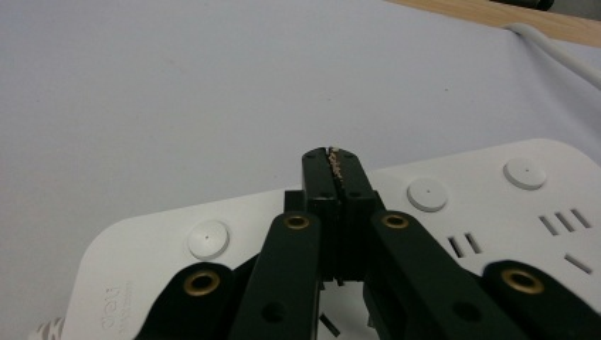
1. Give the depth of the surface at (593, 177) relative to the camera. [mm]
123mm
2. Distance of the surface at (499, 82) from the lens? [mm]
218mm
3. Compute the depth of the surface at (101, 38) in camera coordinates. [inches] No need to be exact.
12in
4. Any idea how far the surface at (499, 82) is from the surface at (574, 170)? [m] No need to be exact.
0.11m
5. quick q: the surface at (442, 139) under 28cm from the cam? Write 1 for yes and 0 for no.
1
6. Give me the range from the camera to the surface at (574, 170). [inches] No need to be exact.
5in
